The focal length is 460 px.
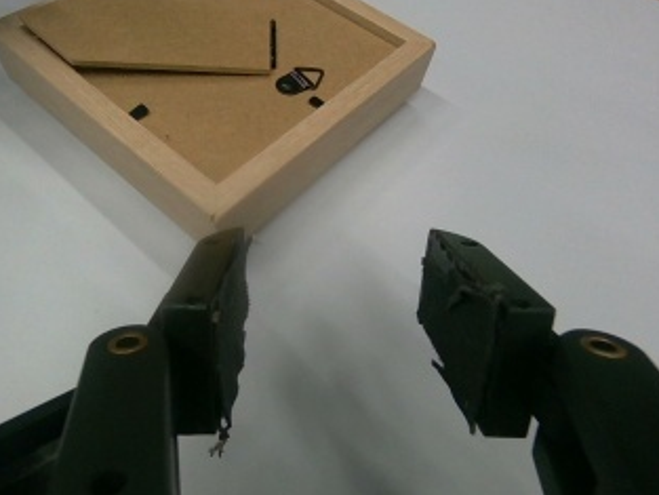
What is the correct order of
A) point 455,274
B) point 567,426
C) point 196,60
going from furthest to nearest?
point 196,60 > point 455,274 > point 567,426

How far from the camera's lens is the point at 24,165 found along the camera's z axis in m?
0.160

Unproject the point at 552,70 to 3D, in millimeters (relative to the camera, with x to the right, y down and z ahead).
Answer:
(111, -89, 239)

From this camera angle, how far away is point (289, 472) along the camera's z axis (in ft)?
0.401

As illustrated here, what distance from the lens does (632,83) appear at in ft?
0.795

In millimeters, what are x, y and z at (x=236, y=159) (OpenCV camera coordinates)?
(-29, -28, 142)

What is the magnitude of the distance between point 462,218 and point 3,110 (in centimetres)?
18.6

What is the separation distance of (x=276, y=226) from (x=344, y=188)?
3.2 centimetres

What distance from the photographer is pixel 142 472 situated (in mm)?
48

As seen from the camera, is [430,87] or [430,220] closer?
[430,220]

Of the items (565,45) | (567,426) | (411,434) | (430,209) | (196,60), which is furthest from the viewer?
(565,45)

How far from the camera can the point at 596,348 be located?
0.232 feet

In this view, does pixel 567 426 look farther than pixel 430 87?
No

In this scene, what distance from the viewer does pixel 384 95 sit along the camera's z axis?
0.174 metres

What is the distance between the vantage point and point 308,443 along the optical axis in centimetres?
12.7

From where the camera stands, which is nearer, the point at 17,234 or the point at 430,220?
the point at 17,234

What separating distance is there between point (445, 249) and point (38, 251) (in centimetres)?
12.9

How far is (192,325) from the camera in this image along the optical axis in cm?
7.0

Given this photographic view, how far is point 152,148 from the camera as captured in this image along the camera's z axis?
0.134 meters

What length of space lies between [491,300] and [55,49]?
0.158 metres

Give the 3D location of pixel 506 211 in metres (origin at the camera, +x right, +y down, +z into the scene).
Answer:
(0.068, -0.014, 0.184)

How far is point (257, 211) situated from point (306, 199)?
31mm

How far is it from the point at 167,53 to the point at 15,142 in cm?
7.0
